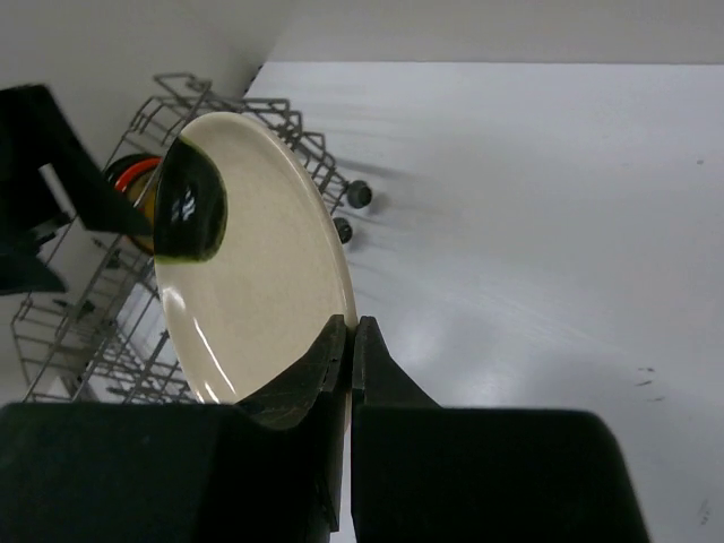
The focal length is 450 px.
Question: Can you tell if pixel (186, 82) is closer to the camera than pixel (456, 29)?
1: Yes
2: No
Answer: 2: No

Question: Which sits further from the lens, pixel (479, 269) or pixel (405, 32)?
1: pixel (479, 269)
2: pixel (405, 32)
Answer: 2: pixel (405, 32)

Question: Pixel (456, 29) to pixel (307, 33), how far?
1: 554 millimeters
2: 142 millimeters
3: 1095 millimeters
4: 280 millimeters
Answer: 4: 280 millimeters

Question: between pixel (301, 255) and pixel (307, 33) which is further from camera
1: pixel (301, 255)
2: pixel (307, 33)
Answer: 2: pixel (307, 33)

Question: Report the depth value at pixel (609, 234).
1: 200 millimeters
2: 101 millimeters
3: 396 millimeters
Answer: 3: 396 millimeters

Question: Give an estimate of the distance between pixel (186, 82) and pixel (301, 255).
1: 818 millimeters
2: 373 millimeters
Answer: 1: 818 millimeters

